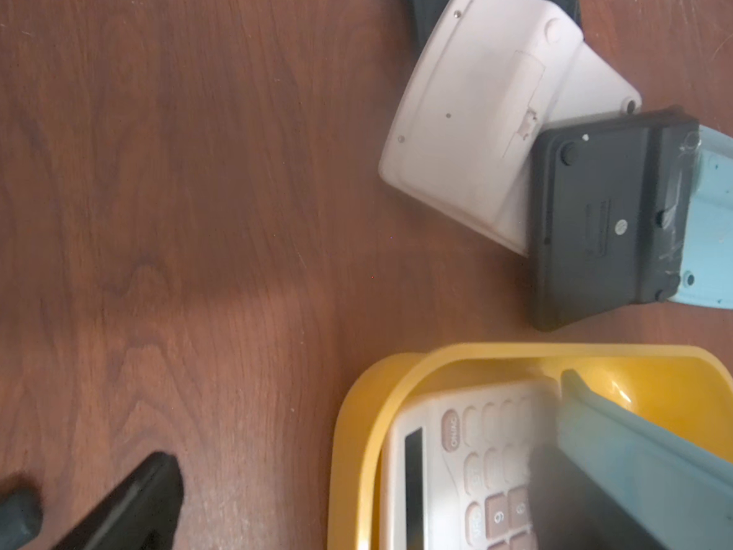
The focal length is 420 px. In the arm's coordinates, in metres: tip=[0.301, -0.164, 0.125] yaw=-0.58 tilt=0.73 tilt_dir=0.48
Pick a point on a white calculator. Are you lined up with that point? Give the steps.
White calculator: pixel (455, 517)
Where the gripper would land if lowered straight down: (259, 374)
Offset right in the image: about 0.079 m
Offset up in the image: about -0.055 m
Image right, in the arm's axes = (cos(yaw), sin(yaw)) = (cos(-0.58), sin(-0.58)) = (0.836, -0.548)
Image up, in the arm's axes = (-sin(yaw), cos(yaw)) = (0.548, 0.836)
Move = offset right * image right + offset up * image up = 0.079 * (0.836, -0.548) + (-0.055) * (0.548, 0.836) = (0.036, -0.089) m
Target = tip + move = (0.301, -0.164) + (0.036, -0.089) = (0.337, -0.253) m
Length of the move = sqrt(0.036^2 + (-0.089)^2) = 0.096 m
Lined up (within 0.02 m)? 0.096 >= 0.02, so no
